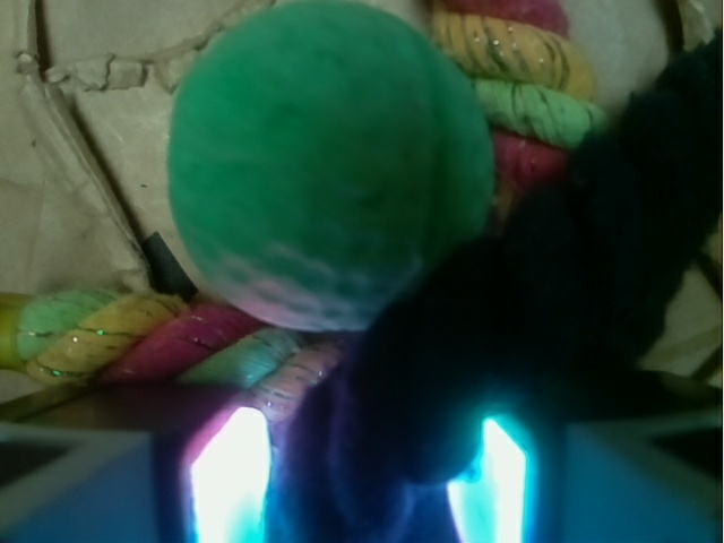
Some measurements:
> What depth would a depth sensor at the camera report for the surface at column 544, row 103? In cm, please. Answer in JSON.
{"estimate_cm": 5.6}
> How much distance separates the camera from the surface at column 29, row 166? In cm, please. Answer in JSON.
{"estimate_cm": 6.4}
> What's the camera's distance to the surface at column 490, row 52? In cm, please. Answer in JSON.
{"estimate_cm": 5.5}
> Tell me how far into the scene the surface at column 48, row 210 sits, measured from the camera. In cm, please. Answer in JSON.
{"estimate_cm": 6.6}
> For this image, determine the depth of the surface at column 670, row 31. In cm, please. Answer in JSON.
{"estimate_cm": 5.8}
> Using depth, how far is the surface at column 490, row 52 from the surface at column 29, row 166? In cm, please. Answer in JSON.
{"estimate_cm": 8.2}
